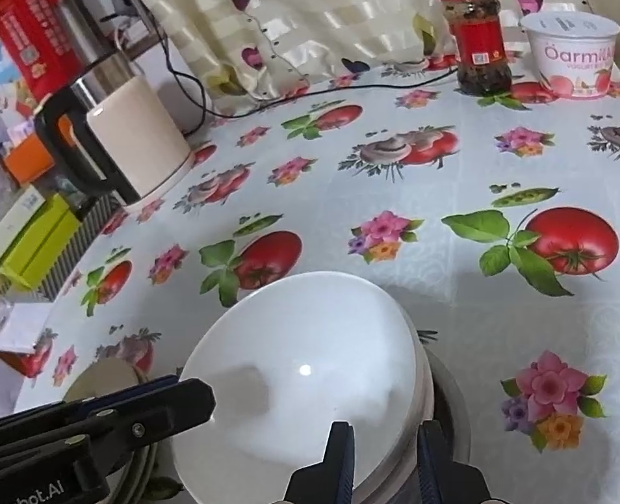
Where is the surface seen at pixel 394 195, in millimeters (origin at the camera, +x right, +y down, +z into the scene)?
(72, -50, 341)

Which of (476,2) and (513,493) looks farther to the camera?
(476,2)

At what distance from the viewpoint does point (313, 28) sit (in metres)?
0.537

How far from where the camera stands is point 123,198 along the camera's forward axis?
581 millimetres

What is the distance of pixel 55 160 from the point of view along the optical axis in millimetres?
460

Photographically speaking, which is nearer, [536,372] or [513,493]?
[513,493]

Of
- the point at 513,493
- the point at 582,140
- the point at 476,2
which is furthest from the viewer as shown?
the point at 476,2

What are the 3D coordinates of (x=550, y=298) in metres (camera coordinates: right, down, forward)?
(0.145, 0.024, 0.211)

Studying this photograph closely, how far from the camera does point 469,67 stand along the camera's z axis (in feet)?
1.318

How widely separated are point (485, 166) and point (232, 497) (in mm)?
315

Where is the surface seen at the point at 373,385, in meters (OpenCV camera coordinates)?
(0.025, 0.054, 0.154)

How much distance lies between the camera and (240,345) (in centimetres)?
18.4

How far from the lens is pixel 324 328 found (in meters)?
0.174

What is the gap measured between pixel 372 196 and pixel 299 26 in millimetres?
352

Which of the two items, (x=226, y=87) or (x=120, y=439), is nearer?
(x=120, y=439)

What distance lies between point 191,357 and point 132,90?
19.25 inches

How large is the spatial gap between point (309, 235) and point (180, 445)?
0.227 metres

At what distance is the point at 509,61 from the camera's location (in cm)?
47.1

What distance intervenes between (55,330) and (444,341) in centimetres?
51.8

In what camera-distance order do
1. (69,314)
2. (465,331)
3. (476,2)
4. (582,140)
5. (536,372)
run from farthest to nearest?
(69,314)
(476,2)
(582,140)
(465,331)
(536,372)

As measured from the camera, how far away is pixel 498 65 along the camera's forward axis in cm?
38.7

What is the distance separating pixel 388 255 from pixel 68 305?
466mm

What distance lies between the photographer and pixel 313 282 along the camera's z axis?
17.4 centimetres
